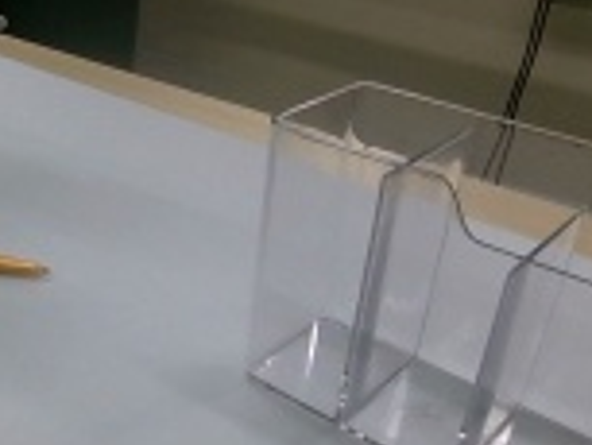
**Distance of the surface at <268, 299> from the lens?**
It's 295 mm away.

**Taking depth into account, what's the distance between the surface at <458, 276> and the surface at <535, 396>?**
Just about 39 mm.

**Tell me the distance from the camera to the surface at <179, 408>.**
292 mm from the camera.

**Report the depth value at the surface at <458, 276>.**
About 250 mm from the camera.

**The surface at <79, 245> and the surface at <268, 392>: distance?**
Roughly 132 mm.

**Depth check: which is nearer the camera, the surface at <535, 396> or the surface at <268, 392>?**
The surface at <535, 396> is the nearer one.

